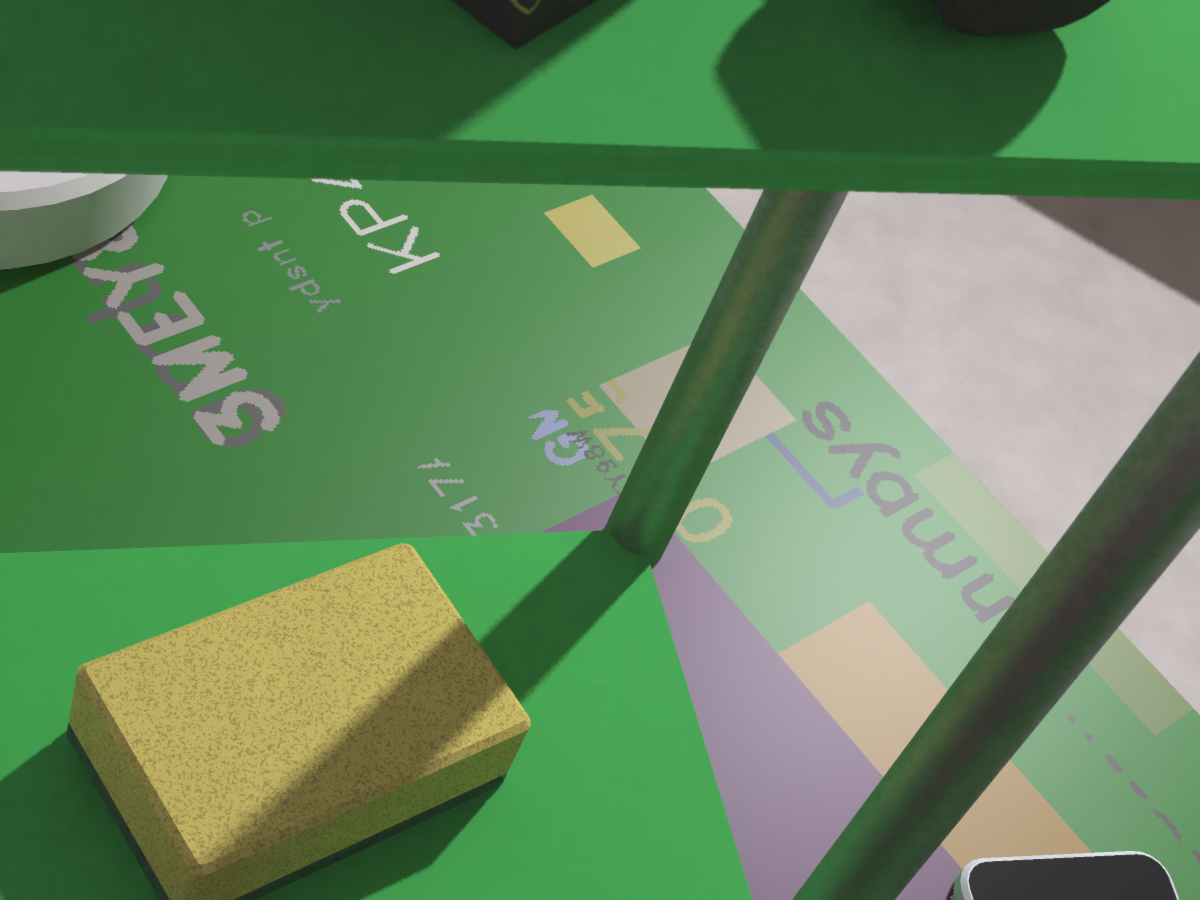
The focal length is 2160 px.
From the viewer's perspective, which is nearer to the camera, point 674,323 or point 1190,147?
point 1190,147

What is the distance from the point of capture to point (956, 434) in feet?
6.328

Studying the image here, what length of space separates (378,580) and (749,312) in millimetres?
127

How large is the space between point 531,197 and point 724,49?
451 mm

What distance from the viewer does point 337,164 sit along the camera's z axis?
11.82 inches

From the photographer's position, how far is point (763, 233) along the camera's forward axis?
57.6 cm

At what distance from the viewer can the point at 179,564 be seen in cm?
63.0

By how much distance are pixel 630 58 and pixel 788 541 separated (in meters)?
0.402

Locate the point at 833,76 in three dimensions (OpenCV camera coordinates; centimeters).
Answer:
(3.6, -5.8, 33.5)

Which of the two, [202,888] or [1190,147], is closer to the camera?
[1190,147]

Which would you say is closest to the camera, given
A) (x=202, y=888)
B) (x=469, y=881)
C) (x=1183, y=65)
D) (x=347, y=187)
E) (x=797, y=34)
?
(x=797, y=34)

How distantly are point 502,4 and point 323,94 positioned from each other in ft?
0.103

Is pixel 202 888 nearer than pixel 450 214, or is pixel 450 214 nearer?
pixel 202 888

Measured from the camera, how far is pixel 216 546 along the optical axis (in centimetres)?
63.7

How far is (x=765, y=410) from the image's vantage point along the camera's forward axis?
2.447ft

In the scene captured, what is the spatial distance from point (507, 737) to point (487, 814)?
33 millimetres

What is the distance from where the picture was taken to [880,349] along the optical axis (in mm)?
1970

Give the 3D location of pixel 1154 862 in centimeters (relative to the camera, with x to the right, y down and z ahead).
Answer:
(17.0, 12.6, 66.1)

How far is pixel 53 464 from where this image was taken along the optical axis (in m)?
0.650

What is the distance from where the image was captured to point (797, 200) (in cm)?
56.2

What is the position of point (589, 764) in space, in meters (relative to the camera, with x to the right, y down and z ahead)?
(-0.003, 0.091, 0.626)

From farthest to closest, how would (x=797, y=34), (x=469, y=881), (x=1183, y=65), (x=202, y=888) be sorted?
(x=469, y=881) → (x=202, y=888) → (x=1183, y=65) → (x=797, y=34)

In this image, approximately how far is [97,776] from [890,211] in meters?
1.607
